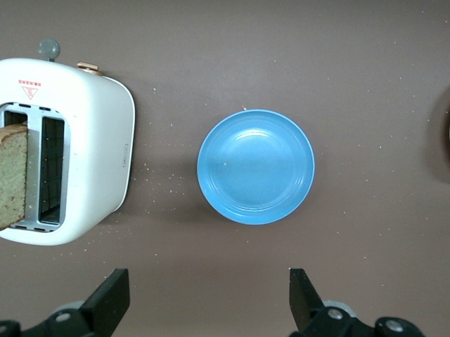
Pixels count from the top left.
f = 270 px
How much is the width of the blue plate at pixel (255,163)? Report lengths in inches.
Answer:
7.8 in
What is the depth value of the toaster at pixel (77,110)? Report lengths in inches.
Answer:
11.9 in
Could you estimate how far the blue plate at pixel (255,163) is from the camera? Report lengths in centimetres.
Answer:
47.9 cm
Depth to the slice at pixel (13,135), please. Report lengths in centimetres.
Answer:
28.8 cm
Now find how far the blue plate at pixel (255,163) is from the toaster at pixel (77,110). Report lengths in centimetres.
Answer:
28.4 cm
